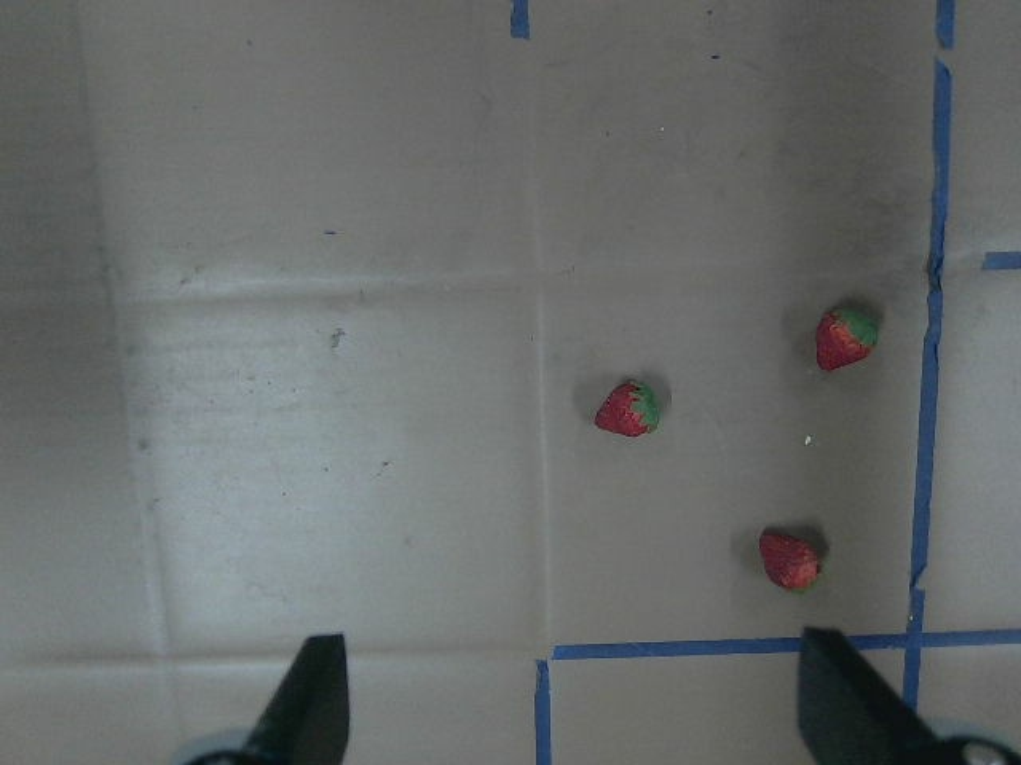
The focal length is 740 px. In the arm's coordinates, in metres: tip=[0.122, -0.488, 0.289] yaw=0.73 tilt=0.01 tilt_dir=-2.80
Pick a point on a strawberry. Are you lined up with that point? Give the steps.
Strawberry: at (629, 413)
Spot straight below the gripper: (542, 431)
Offset right in the image ≈ 0.048 m
Offset up in the image ≈ 0.015 m
Image right, in the arm's axes = (cos(yaw), sin(yaw)) = (cos(0.73), sin(0.73)) = (0.745, 0.667)
Image up, in the arm's axes = (-sin(yaw), cos(yaw)) = (-0.667, 0.745)
Move = offset right * image right + offset up * image up = 0.048 * (0.745, 0.667) + 0.015 * (-0.667, 0.745) = (0.026, 0.043) m
Goal = tip + move = (0.122, -0.488) + (0.026, 0.043) = (0.148, -0.445) m
Length of the move = sqrt(0.026^2 + 0.043^2) = 0.050 m
Lined up (within 0.02 m)? 0.050 >= 0.02, so no
